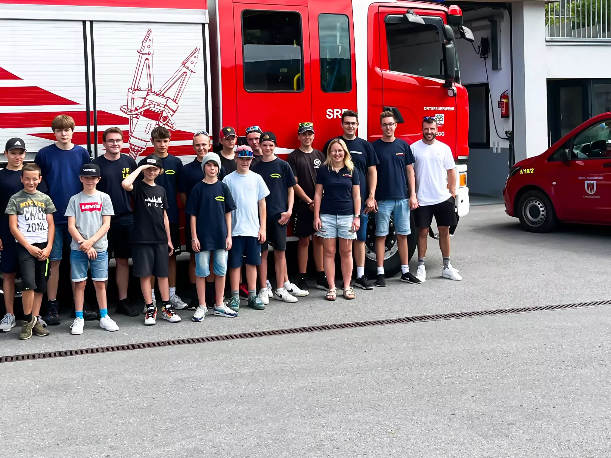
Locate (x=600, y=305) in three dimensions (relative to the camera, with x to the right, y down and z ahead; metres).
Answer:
(2.75, 0.71, 8.58)

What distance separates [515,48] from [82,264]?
1255 cm

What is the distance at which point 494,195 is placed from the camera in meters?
18.9

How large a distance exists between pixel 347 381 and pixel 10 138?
3.86 m

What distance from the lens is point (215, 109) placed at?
9165mm

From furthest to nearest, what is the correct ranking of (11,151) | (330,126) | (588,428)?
(330,126)
(11,151)
(588,428)

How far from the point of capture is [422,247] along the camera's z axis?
1027 centimetres

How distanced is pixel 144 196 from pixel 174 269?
1.29 metres

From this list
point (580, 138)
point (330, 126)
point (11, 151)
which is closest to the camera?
point (11, 151)

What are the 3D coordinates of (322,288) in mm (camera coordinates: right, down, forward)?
(180, 626, 9789)

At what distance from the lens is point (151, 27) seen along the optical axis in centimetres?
863

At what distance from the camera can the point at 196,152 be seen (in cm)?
841

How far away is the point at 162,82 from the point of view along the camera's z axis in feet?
28.5

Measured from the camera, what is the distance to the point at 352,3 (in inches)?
387

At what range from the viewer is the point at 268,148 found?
8624 mm

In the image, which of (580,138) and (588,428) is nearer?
(588,428)

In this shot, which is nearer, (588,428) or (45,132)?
(588,428)

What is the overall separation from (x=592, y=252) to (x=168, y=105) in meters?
5.98

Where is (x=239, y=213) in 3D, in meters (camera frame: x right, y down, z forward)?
(-0.62, -0.15, 8.45)

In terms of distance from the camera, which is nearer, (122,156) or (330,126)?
(122,156)

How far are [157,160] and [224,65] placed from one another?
4.72 ft

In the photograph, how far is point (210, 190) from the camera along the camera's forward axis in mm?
8228

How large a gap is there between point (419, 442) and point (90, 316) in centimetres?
448
